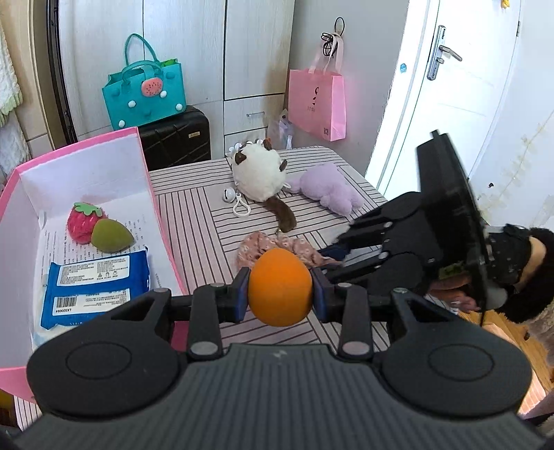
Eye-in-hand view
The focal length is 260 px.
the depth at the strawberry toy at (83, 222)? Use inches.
roughly 10.0 in
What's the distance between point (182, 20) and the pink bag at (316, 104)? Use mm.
roughly 655 mm
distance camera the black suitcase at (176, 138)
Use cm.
roughly 87.6 cm
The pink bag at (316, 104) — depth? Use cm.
roughly 94.6 cm
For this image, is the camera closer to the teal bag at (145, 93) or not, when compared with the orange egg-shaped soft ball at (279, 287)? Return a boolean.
false
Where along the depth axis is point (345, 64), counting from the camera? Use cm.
roughly 83.6 cm
